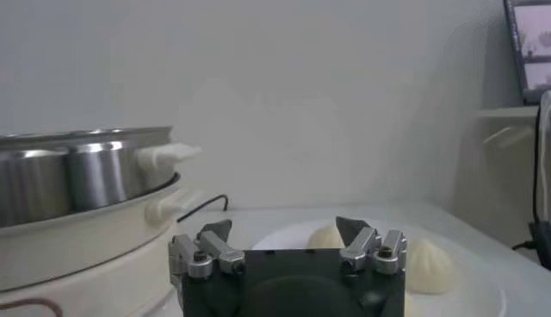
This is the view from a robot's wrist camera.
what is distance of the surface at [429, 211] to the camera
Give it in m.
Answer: The surface at [429, 211] sits about 0.646 meters away.
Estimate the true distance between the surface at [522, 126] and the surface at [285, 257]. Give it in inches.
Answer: Straight line: 23.8 inches.
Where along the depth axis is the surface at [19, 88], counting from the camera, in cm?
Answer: It's about 65.0 centimeters away.
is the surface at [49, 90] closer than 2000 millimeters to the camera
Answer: Yes.
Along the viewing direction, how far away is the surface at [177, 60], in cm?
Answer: Roughly 63.7 centimeters from the viewpoint.
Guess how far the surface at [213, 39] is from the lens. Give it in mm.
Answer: The depth is 629 millimeters.
